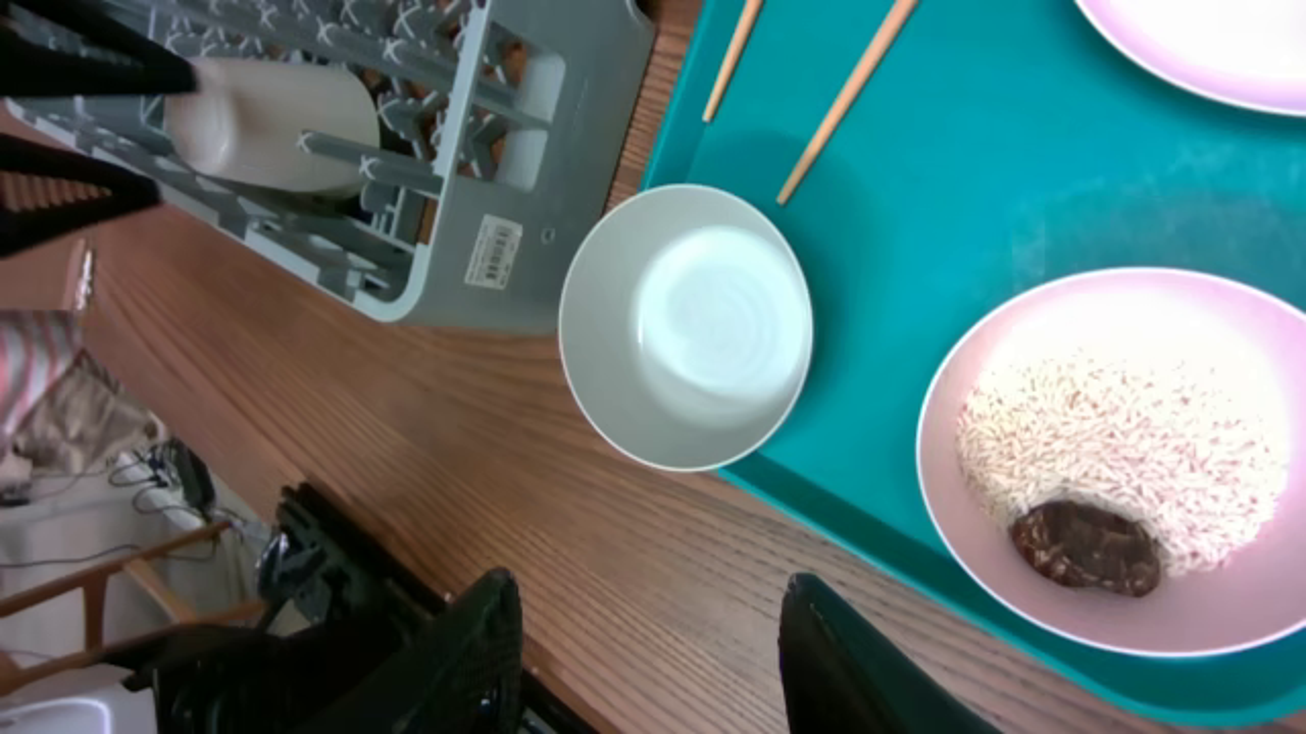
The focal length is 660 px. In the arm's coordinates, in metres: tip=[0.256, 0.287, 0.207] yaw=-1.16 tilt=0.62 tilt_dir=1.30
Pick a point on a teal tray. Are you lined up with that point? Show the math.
Teal tray: pixel (1023, 166)
Spot straight below the gripper: (892, 423)
Gap right in the image ≈ 0.046 m
Gap up in the image ≈ 0.103 m
Image right, in the arm's axes = (cos(yaw), sin(yaw)) = (cos(-1.16), sin(-1.16)) = (0.399, -0.917)
Image up, in the arm's axes = (-sin(yaw), cos(yaw)) = (0.917, 0.399)
Move = gap right × image right + gap up × image up = 0.046 × (0.399, -0.917) + 0.103 × (0.917, 0.399) = (0.113, -0.001) m
Target = tip + move = (0.256, 0.287) + (0.113, -0.001) = (0.369, 0.286) m
Length of the move = √(0.113² + (-0.001)²) = 0.113 m
Lined up (within 0.02 m)? 0.113 ≥ 0.02, so no
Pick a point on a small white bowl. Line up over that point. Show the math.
Small white bowl: pixel (686, 304)
Spot straight below the gripper: (892, 423)
Gap right in the image ≈ -0.095 m
Gap up in the image ≈ 0.051 m
Image right, in the arm's axes = (cos(yaw), sin(yaw)) = (cos(-1.16), sin(-1.16)) = (0.399, -0.917)
Image up, in the arm's axes = (-sin(yaw), cos(yaw)) = (0.917, 0.399)
Move = gap right × image right + gap up × image up = -0.095 × (0.399, -0.917) + 0.051 × (0.917, 0.399) = (0.009, 0.107) m
Target = tip + move = (0.256, 0.287) + (0.009, 0.107) = (0.265, 0.394) m
Length of the move = √(0.009² + 0.107²) = 0.107 m
Lined up to begin with (within 0.02 m)? 0.107 ≥ 0.02, so no
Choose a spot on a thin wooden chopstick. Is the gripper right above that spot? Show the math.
Thin wooden chopstick: pixel (872, 51)
Spot straight below the gripper: (892, 423)
Gap right in the image ≈ -0.010 m
Gap up in the image ≈ 0.155 m
Image right, in the arm's axes = (cos(yaw), sin(yaw)) = (cos(-1.16), sin(-1.16)) = (0.399, -0.917)
Image up, in the arm's axes = (-sin(yaw), cos(yaw)) = (0.917, 0.399)
Move = gap right × image right + gap up × image up = -0.010 × (0.399, -0.917) + 0.155 × (0.917, 0.399) = (0.138, 0.071) m
Target = tip + move = (0.256, 0.287) + (0.138, 0.071) = (0.394, 0.358) m
Length of the move = √(0.138² + 0.071²) = 0.155 m
Lined up (within 0.02 m)? 0.155 ≥ 0.02, so no
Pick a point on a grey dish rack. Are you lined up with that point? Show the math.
Grey dish rack: pixel (500, 78)
Spot straight below the gripper: (892, 423)
Gap right in the image ≈ -0.144 m
Gap up in the image ≈ 0.142 m
Image right, in the arm's axes = (cos(yaw), sin(yaw)) = (cos(-1.16), sin(-1.16)) = (0.399, -0.917)
Image up, in the arm's axes = (-sin(yaw), cos(yaw)) = (0.917, 0.399)
Move = gap right × image right + gap up × image up = -0.144 × (0.399, -0.917) + 0.142 × (0.917, 0.399) = (0.073, 0.189) m
Target = tip + move = (0.256, 0.287) + (0.073, 0.189) = (0.329, 0.476) m
Length of the move = √(0.073² + 0.189²) = 0.203 m
Lined up (within 0.02 m)? 0.203 ≥ 0.02, so no
